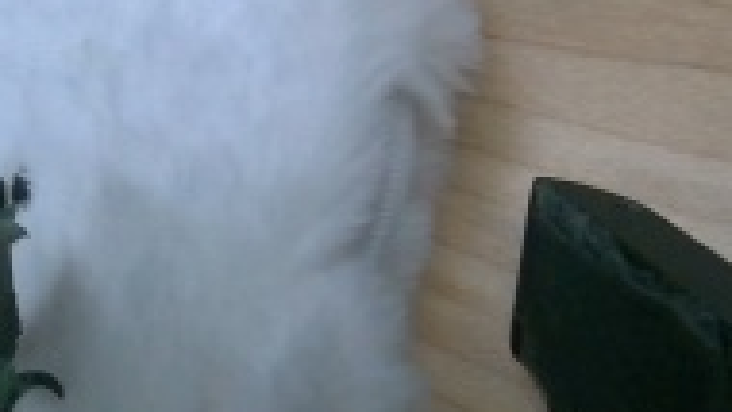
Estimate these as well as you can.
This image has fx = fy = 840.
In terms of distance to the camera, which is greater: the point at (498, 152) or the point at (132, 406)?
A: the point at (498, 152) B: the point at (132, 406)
A
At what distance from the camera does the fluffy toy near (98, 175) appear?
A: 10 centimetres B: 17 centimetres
A
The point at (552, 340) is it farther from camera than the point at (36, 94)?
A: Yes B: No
B
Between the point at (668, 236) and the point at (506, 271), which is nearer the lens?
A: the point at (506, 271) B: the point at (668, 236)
B
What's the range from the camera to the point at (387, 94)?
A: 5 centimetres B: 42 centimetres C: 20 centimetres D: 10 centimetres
D
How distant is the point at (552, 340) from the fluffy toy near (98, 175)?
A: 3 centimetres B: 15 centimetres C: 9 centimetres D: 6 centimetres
D
